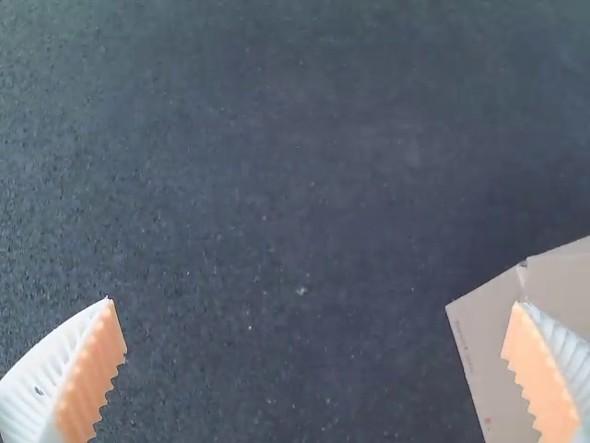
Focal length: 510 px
what is distance of the surface at (302, 31) to the camera
[1] 21 centimetres [2] 36 centimetres
[2]
Depth estimate for the surface at (110, 201), please.
[1] 16 centimetres [2] 29 centimetres
[2]
If you measured from the camera, would the surface at (172, 145) or the surface at (63, 335) be closer?
[1] the surface at (63, 335) [2] the surface at (172, 145)
[1]
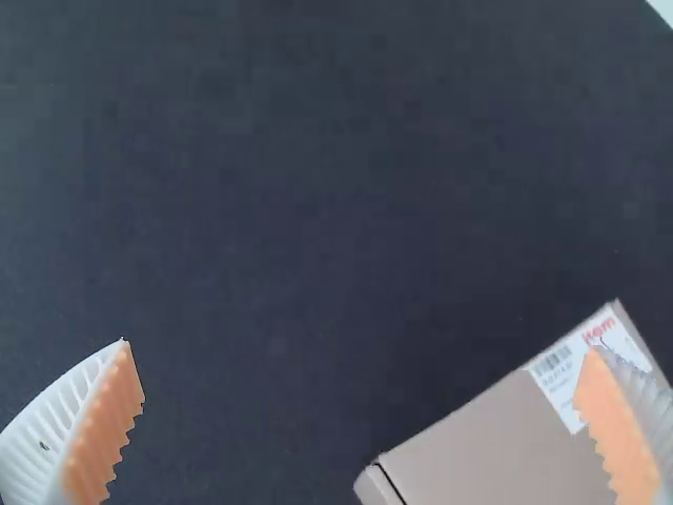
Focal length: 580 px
what is distance of the surface at (345, 412) to the camera
[1] 71 centimetres [2] 35 centimetres [3] 147 centimetres [4] 302 centimetres
[2]
Depth estimate for the surface at (53, 300), please.
[1] 16 centimetres [2] 35 centimetres
[2]
